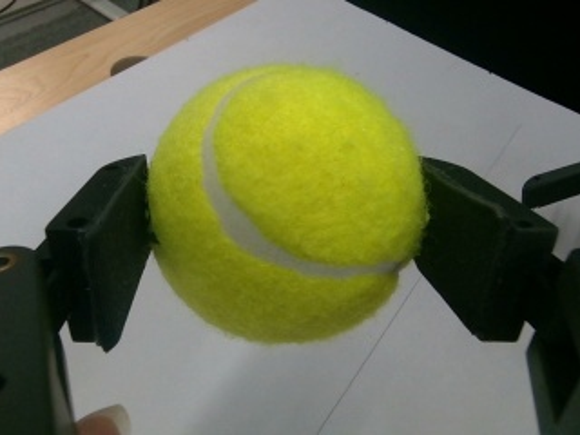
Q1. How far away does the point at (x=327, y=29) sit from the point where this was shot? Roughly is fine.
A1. 17 inches.

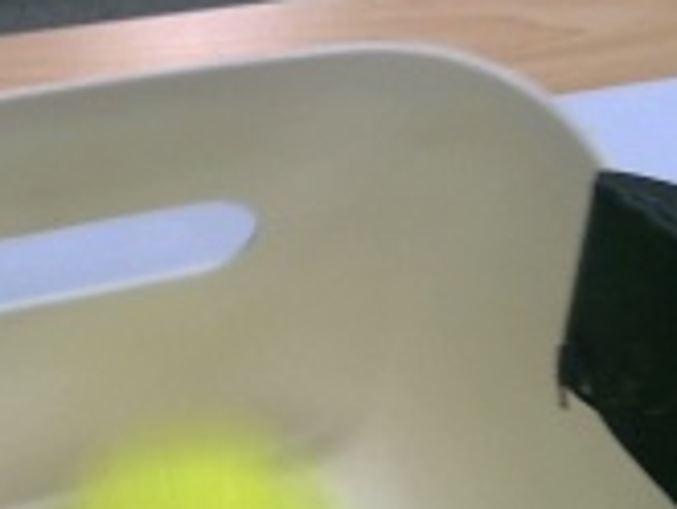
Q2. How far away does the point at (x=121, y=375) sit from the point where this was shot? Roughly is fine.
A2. 9 inches.

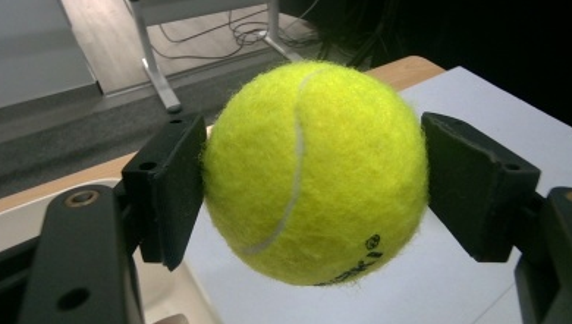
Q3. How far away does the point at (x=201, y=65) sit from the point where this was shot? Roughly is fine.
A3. 74 inches.

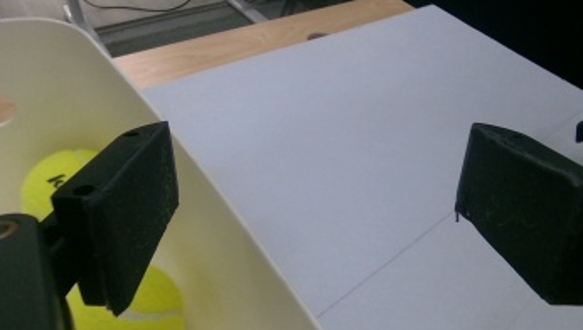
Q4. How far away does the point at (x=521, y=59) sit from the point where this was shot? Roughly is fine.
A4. 23 inches.

